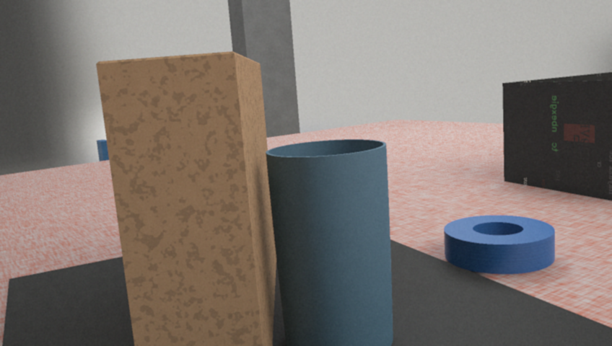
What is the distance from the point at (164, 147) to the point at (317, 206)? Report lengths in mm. 71 millimetres
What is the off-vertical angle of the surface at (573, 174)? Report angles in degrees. 0°
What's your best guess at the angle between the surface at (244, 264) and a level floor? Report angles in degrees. 90°
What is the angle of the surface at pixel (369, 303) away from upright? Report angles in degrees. 1°
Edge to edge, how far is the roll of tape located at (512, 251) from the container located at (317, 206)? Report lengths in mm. 91 millimetres
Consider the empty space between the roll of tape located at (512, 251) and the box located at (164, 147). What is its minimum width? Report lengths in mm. 114 millimetres
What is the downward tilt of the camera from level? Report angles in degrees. 10°
